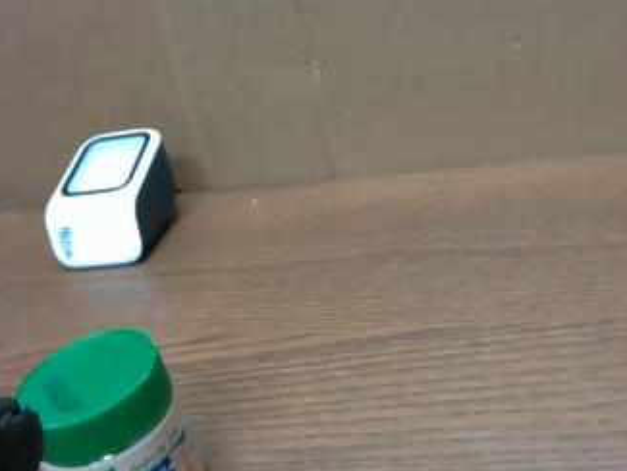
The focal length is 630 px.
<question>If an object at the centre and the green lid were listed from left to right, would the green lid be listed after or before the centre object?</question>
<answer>before</answer>
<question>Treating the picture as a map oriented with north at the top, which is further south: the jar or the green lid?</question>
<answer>the jar</answer>
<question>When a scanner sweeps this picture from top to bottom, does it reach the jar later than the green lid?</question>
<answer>yes</answer>
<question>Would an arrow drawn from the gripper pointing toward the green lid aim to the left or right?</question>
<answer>left</answer>
